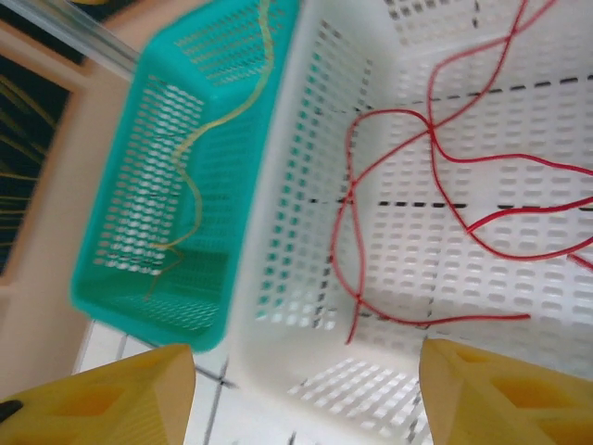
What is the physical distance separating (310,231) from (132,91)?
1.061ft

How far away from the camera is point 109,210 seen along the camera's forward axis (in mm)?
433

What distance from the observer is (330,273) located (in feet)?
1.011

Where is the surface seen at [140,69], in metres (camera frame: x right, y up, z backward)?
(-0.198, 0.199, -0.462)

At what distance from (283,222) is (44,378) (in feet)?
1.807

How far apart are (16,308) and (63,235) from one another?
0.126 m

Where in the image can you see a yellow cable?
(216, 123)

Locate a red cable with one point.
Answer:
(433, 135)

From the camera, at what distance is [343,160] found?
319mm

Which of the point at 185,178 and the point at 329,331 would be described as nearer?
the point at 329,331

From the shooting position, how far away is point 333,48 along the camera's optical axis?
308mm

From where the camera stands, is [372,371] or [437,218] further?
[437,218]

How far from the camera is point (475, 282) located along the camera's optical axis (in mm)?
263

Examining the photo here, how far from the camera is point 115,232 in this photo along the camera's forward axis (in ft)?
1.438

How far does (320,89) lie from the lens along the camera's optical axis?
0.989 feet

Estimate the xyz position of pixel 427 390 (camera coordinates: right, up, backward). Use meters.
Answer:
(0.032, -0.039, -0.087)

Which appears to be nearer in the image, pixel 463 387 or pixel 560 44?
pixel 463 387

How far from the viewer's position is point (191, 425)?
15.31 inches

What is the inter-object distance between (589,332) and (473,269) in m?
0.075
